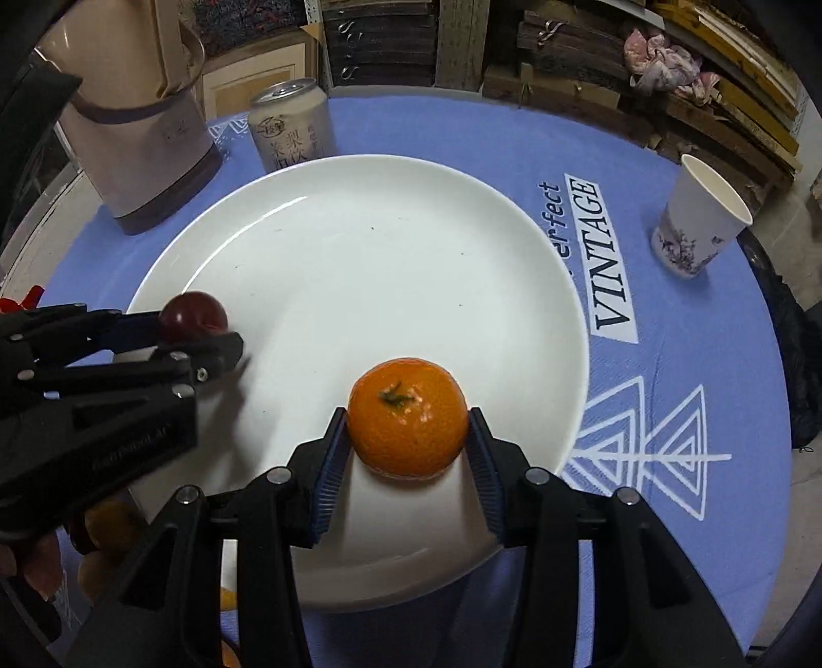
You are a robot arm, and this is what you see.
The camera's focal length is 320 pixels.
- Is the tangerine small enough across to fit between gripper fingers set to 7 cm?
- Yes
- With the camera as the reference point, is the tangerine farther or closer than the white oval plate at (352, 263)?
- Closer
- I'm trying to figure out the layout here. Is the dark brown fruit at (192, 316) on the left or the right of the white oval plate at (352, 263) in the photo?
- Left
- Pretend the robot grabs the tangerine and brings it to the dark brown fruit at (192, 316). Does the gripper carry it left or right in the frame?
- Left
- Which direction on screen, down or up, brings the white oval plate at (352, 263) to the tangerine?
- Down
